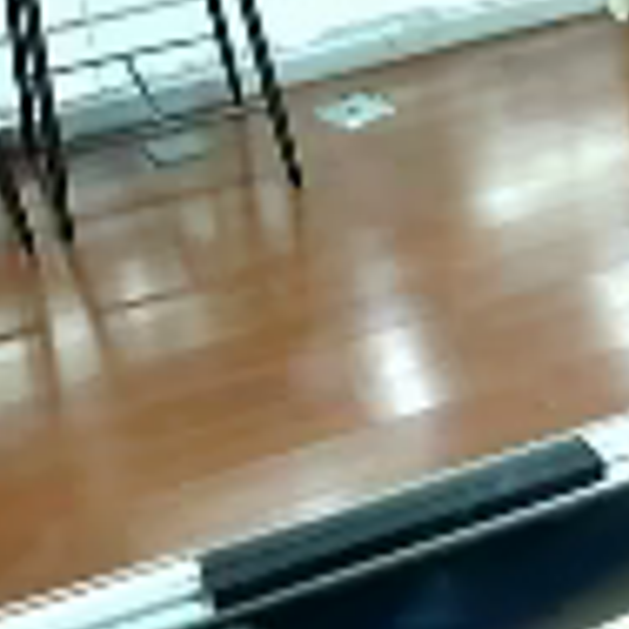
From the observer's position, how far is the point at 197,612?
98.8 cm

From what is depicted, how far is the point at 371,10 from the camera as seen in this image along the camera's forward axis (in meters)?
3.483

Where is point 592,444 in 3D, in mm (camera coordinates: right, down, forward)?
(189, 89, 1084)

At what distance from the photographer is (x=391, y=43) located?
344.6 centimetres

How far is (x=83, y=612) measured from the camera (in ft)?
3.256

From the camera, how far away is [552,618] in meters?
1.002

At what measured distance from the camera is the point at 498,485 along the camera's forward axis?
1.050m

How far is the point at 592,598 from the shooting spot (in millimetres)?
1027

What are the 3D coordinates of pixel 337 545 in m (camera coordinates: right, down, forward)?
(0.015, 0.147, 1.013)

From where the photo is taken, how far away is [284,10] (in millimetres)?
3431

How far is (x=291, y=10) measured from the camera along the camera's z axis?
3.434 m

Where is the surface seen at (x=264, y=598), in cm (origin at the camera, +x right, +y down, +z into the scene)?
(-3.1, 17.8, 99.3)
